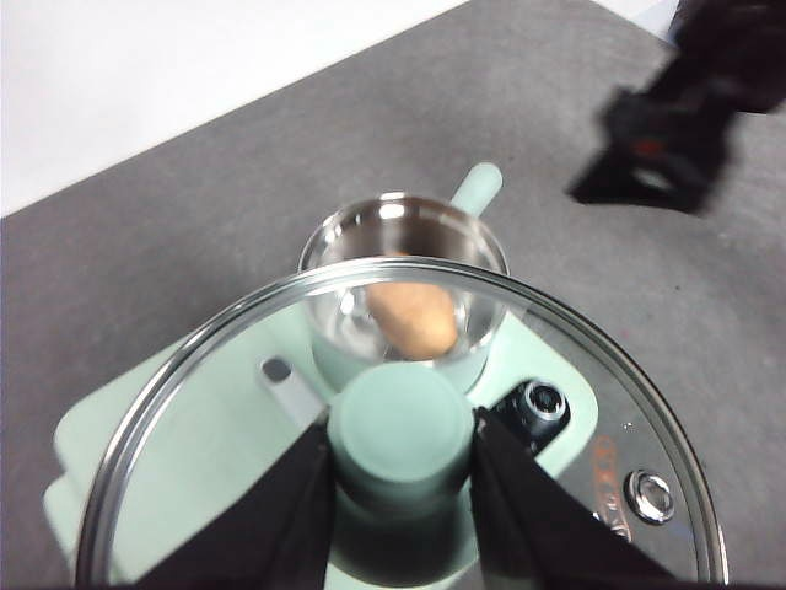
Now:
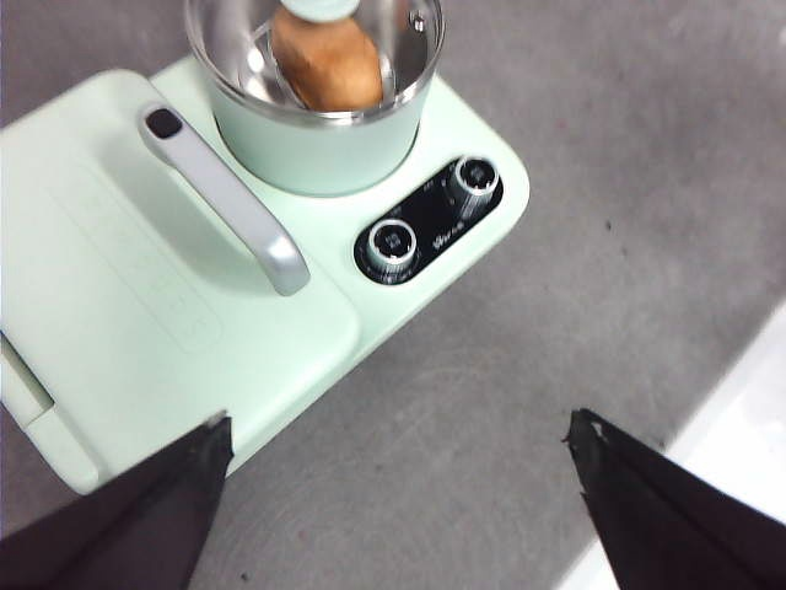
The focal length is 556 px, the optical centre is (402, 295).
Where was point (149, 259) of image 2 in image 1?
hidden
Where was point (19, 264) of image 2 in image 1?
[141, 494]
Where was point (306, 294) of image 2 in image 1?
hidden
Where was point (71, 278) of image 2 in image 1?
[184, 508]
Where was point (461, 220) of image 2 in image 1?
[534, 440]
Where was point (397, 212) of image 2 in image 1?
hidden
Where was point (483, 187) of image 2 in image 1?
[552, 410]
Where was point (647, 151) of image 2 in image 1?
[713, 360]
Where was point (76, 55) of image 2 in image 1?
[199, 288]
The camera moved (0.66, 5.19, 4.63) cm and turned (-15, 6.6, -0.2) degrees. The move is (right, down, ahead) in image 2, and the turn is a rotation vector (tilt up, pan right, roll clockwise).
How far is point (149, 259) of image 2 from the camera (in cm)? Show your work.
Same point in image 1: hidden, so can't triangulate
Estimated depth: about 33.8 cm
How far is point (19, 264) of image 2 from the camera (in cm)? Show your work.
Same point in image 1: (141, 494)
Lens distortion: small
Without the rotation = (141, 494) rotated by (15, -6.6, 0.2) degrees = (76, 347)
Disparity in y = 347 - 264 = 83 px
Pixels from centre = 347 - 295 = 52 px
Depth = (focal length * move down - pixels from centre * move ahead) / disparity = (556 * 5.19 - 52 * 4.63) / 83 = (2885.64 - 240.76) / 83 = 2644.88 / 83 = 31.9 cm
